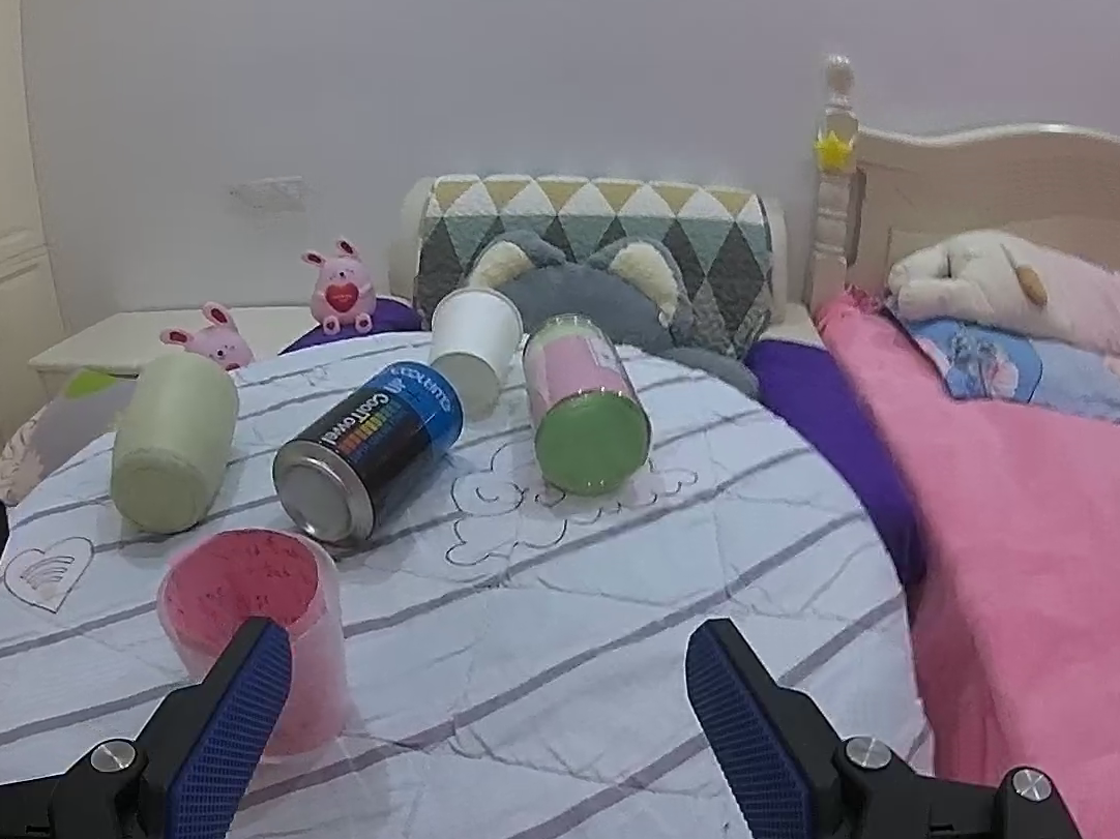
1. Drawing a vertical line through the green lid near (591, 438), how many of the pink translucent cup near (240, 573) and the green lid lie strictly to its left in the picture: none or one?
one
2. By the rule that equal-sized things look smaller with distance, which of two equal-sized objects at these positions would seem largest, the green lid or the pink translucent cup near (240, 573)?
the pink translucent cup
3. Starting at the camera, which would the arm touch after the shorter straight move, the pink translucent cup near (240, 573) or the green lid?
the pink translucent cup
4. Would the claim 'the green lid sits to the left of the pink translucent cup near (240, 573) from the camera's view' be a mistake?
yes
